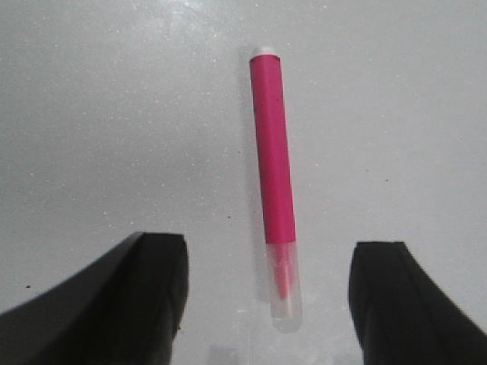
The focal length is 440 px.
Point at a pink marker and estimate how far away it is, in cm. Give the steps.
Position in the image: (278, 225)
Opposite edges: (263, 48), (288, 326)
Apparent size = √((288 - 263)² + (326 - 48)²) = 279 px
True size ≈ 13.9 cm
Depth = focal length × true size / apparent size = 440 × 13.9 / 279 = 21.9 cm
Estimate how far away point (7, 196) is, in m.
0.215
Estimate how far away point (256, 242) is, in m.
0.224
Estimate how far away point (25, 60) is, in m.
0.222
